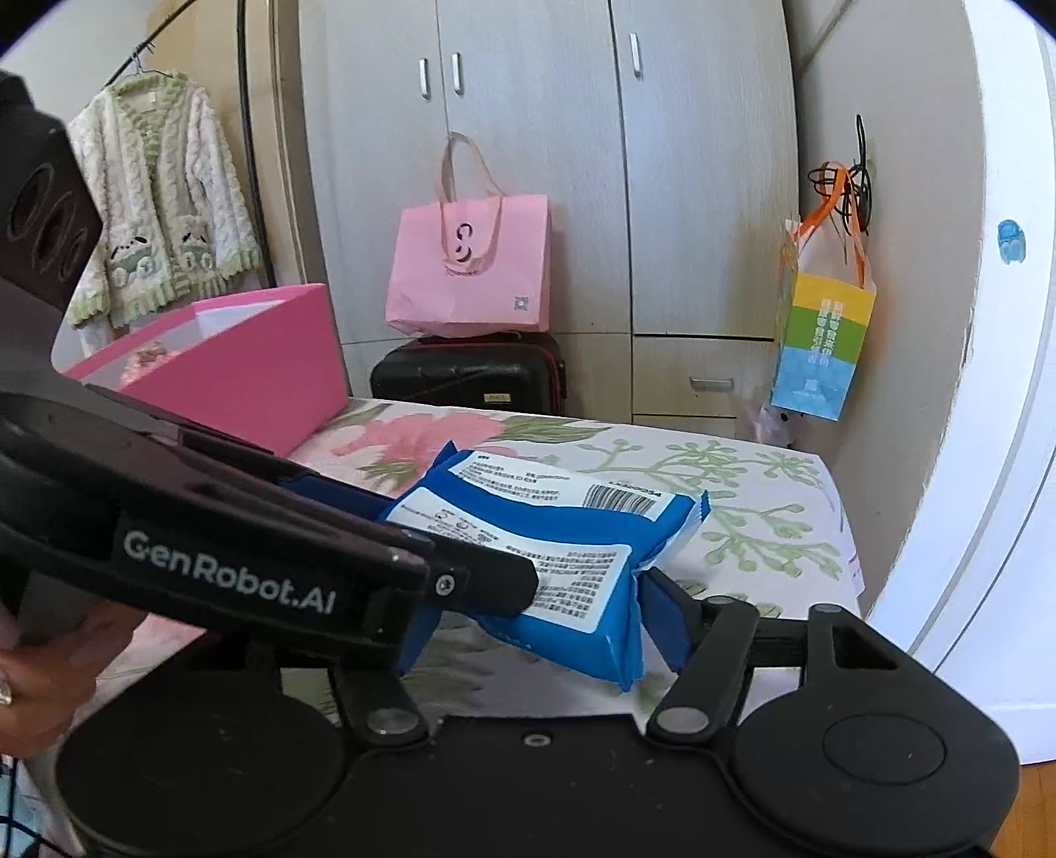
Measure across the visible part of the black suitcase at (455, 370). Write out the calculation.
True size ~ 37.2 cm
Edge pixels: (374, 368), (565, 375)
Size in pixels = sqrt((565 - 374)**2 + (375 - 368)**2) = 191 px
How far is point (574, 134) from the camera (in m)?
0.789
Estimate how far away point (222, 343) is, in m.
0.260
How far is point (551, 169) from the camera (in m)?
0.837
